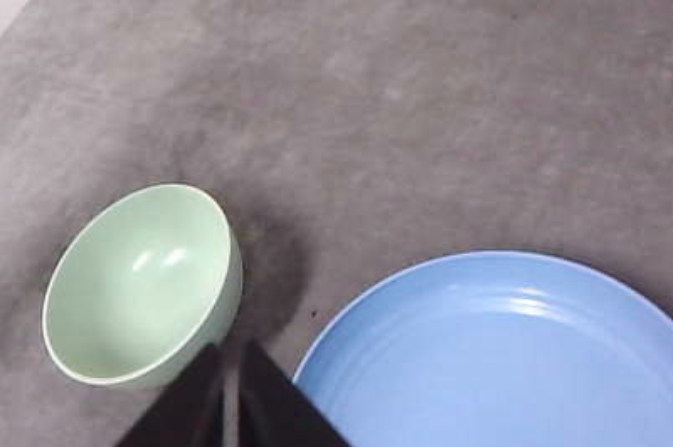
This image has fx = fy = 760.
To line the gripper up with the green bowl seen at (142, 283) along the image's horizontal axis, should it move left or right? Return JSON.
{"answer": "left"}

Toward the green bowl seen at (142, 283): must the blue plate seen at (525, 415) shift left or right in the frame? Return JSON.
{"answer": "left"}

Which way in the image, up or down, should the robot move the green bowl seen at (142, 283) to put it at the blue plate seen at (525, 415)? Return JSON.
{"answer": "down"}

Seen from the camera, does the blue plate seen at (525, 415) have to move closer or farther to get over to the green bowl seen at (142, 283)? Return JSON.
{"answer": "farther"}

